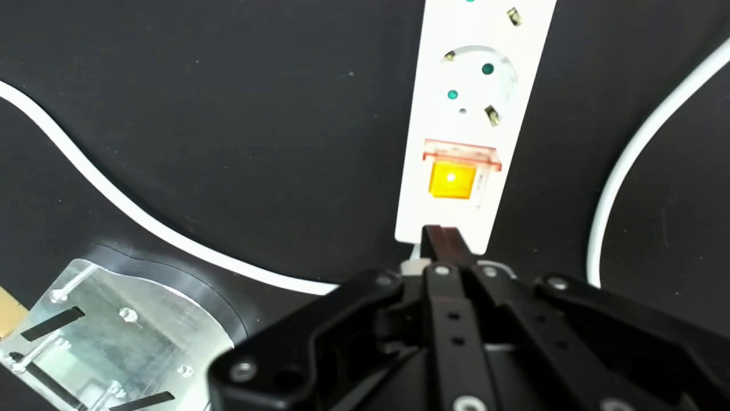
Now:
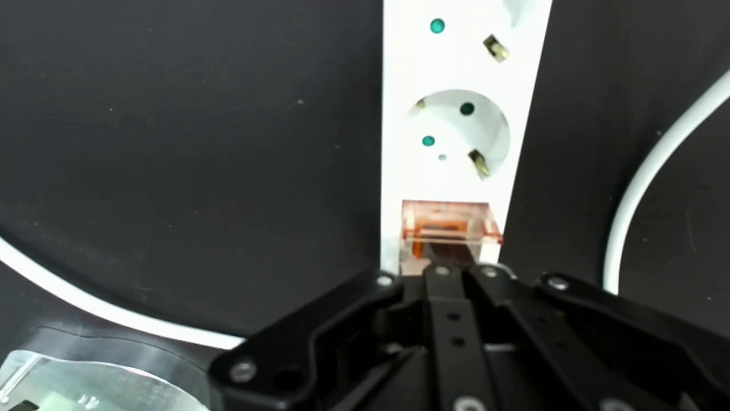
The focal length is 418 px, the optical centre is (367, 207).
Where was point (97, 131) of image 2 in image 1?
[182, 78]
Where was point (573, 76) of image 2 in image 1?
[576, 79]
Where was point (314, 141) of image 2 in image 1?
[356, 108]
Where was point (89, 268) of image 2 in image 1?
[151, 196]
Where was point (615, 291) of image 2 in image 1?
[594, 273]
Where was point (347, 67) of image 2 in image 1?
[393, 49]
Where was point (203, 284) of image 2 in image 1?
[243, 222]
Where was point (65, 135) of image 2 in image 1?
[157, 78]
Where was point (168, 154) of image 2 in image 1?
[236, 105]
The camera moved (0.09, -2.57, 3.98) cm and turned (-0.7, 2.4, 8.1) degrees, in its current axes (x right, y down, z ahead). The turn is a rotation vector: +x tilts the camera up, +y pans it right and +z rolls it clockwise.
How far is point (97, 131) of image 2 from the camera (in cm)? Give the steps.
Match in image 1: (182, 78)
Lens distortion: small
With the camera's turn undone = (182, 78) rotated by (0.7, -2.4, -8.1) degrees = (143, 99)
Parallax in x = 143 - 97 = 46 px
Pixels from centre = 143 - 367 = -224 px
Depth = (focal length · move right - pixels from centre · move ahead) / parallax = (418 · 0.09 - (-224) · 3.98) / 46 = (37.62 - (-891.52)) / 46 = 929.14 / 46 = 20.2 cm
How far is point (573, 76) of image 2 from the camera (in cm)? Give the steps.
Match in image 1: (576, 79)
Lens distortion: small
With the camera's turn undone = (576, 79) rotated by (0.7, -2.4, -8.1) degrees = (535, 49)
Parallax in x = 535 - 573 = -38 px
Pixels from centre = 535 - 367 = 168 px
Depth = (focal length · move right - pixels from centre · move ahead) / parallax = (418 · 0.09 - 168 · 3.98) / (-38) = (37.62 - 668.64) / (-38) = -631.02 / (-38) = 16.6 cm
